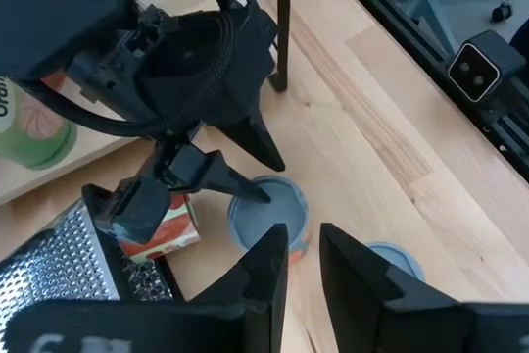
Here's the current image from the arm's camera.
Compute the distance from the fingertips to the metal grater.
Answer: 9.0 in
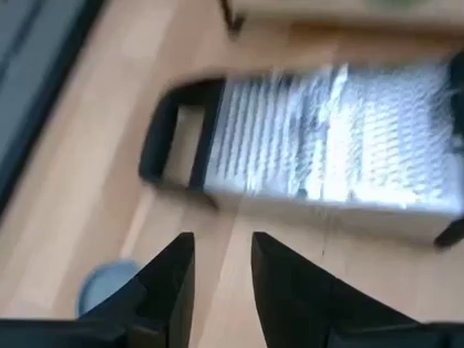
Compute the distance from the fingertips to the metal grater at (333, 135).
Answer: 6.9 in
